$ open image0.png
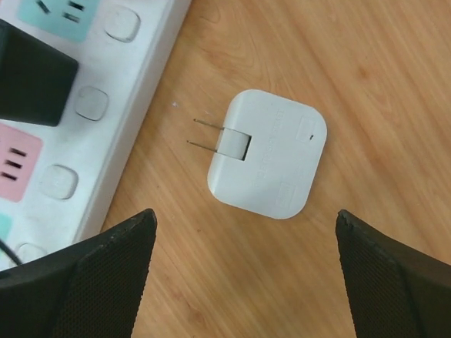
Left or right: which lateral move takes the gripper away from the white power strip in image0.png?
right

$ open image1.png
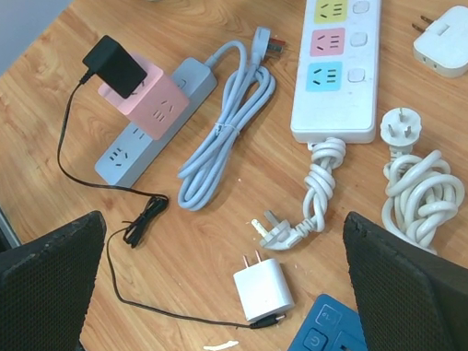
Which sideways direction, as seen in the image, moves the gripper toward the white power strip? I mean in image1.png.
right

